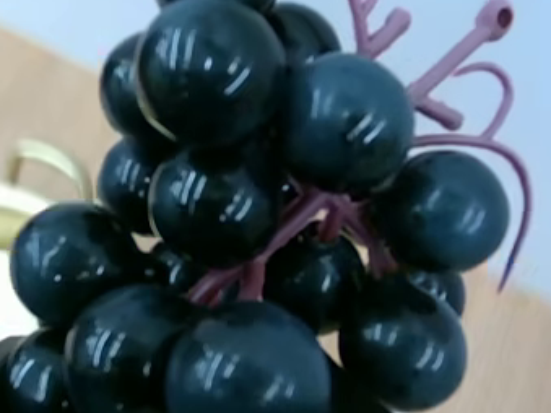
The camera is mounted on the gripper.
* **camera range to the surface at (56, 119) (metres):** 0.444
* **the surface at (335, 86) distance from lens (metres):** 0.101
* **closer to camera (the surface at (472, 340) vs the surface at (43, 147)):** surface at (43, 147)
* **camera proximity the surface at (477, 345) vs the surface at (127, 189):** surface at (127, 189)
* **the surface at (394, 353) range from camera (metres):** 0.111
